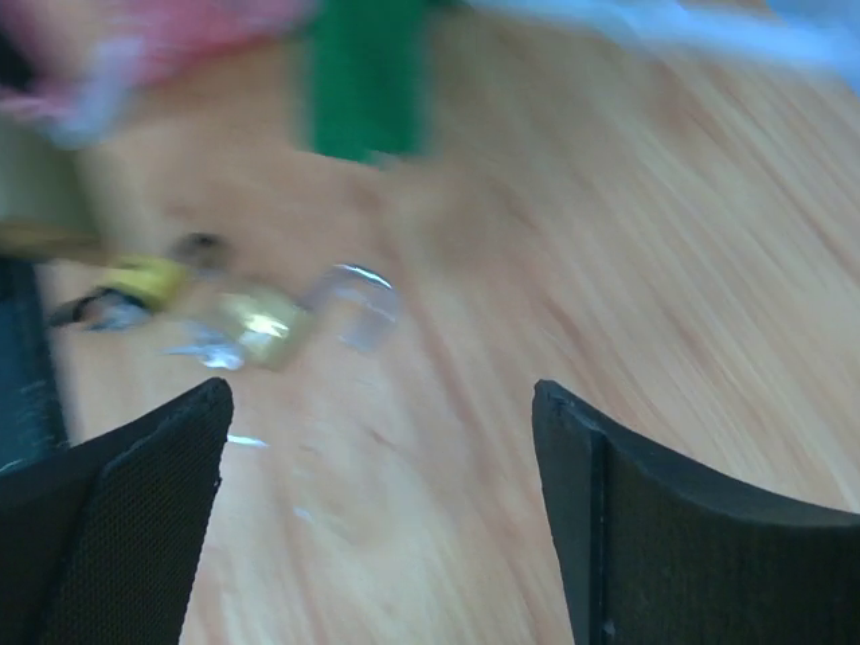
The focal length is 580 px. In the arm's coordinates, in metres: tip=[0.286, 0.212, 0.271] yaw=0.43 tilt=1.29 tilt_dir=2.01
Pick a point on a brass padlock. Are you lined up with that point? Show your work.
Brass padlock: at (250, 332)
Spot straight below the gripper: (411, 509)
Gap right in the image: about -0.121 m
Gap up in the image: about 0.126 m
Image right, in the arm's axes = (cos(yaw), sin(yaw)) = (cos(0.43), sin(0.43)) = (0.909, 0.417)
Image up, in the arm's axes = (-sin(yaw), cos(yaw)) = (-0.417, 0.909)
Move = gap right * image right + gap up * image up = -0.121 * (0.909, 0.417) + 0.126 * (-0.417, 0.909) = (-0.163, 0.064) m
Target = tip + move = (0.286, 0.212) + (-0.163, 0.064) = (0.123, 0.276) m
Distance to move = sqrt((-0.163)^2 + 0.064^2) = 0.175 m
Lined up (within 0.02 m)? 0.175 >= 0.02, so no
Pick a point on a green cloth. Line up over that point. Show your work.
Green cloth: at (370, 32)
Spot straight below the gripper: (411, 509)
Gap right in the image: about -0.017 m
Gap up in the image: about 0.224 m
Image right, in the arm's axes = (cos(yaw), sin(yaw)) = (cos(0.43), sin(0.43)) = (0.909, 0.417)
Image up, in the arm's axes = (-sin(yaw), cos(yaw)) = (-0.417, 0.909)
Move = gap right * image right + gap up * image up = -0.017 * (0.909, 0.417) + 0.224 * (-0.417, 0.909) = (-0.109, 0.197) m
Target = tip + move = (0.286, 0.212) + (-0.109, 0.197) = (0.177, 0.409) m
Distance to move = sqrt((-0.109)^2 + 0.197^2) = 0.225 m
Lined up before the move (within 0.02 m)? 0.225 >= 0.02, so no
